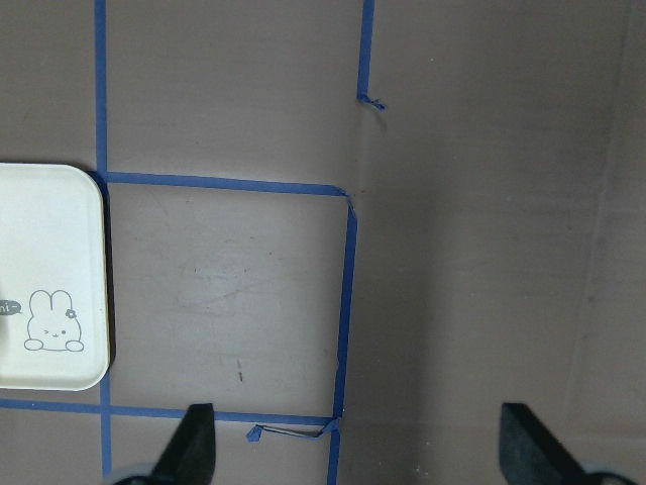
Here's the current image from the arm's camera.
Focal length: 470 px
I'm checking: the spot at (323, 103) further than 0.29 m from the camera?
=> Yes.
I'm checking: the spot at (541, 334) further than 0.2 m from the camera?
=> Yes.
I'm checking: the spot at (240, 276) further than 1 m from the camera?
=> No.
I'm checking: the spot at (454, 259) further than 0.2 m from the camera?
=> Yes.
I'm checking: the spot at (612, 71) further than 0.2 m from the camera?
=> Yes.
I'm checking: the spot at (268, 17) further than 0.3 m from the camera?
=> Yes.
